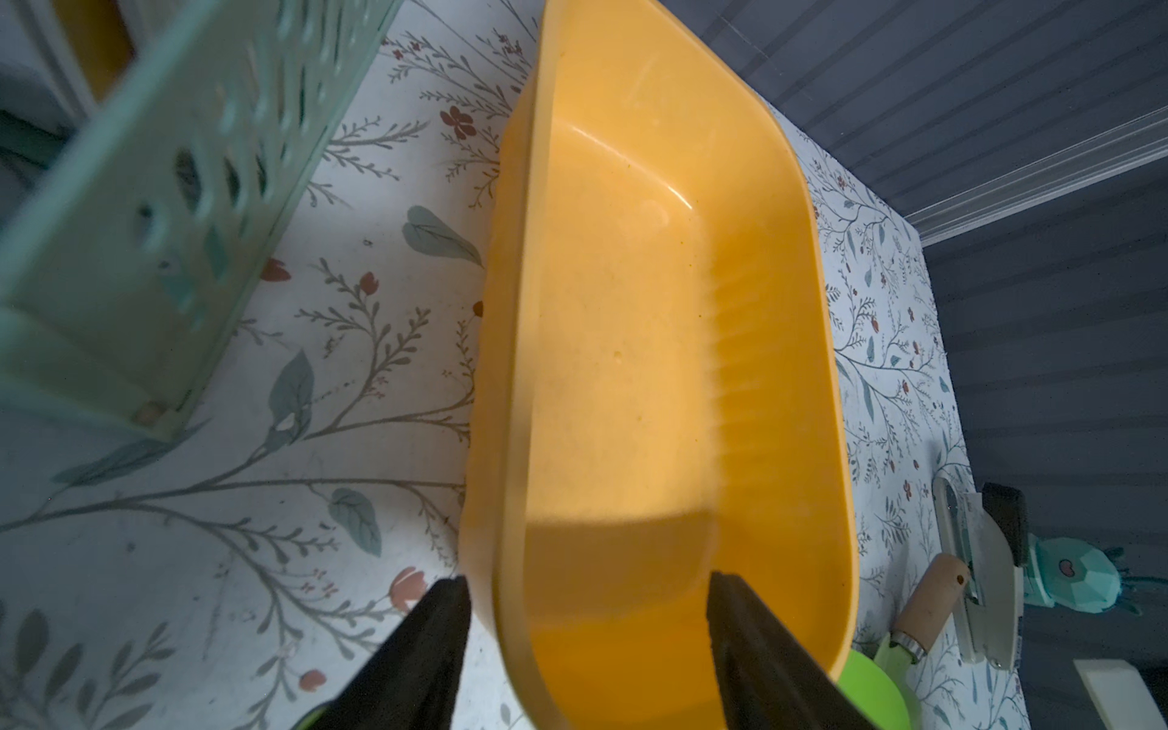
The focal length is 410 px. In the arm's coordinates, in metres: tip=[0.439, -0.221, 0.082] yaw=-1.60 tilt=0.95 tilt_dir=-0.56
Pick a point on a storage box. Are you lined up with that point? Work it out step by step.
Storage box: pixel (632, 316)
Where the gripper would land, going straight down: (475, 564)
Gap right in the picture ≈ 0.072 m
Gap up in the picture ≈ 0.105 m
Picture right, in the arm's axes = (cos(yaw), sin(yaw)) = (cos(-1.60), sin(-1.60)) = (-0.029, -1.000)
Picture up, in the arm's axes = (-sin(yaw), cos(yaw)) = (1.000, -0.029)
Move = gap right · picture right + gap up · picture up = 0.072 · (-0.029, -1.000) + 0.105 · (1.000, -0.029) = (0.103, -0.075) m
New position = tip + move = (0.439, -0.221) + (0.103, -0.075) = (0.542, -0.296) m
Length of the move = √(0.103² + (-0.075)²) = 0.127 m
Lined up (within 0.02 m)? 0.127 ≥ 0.02, so no
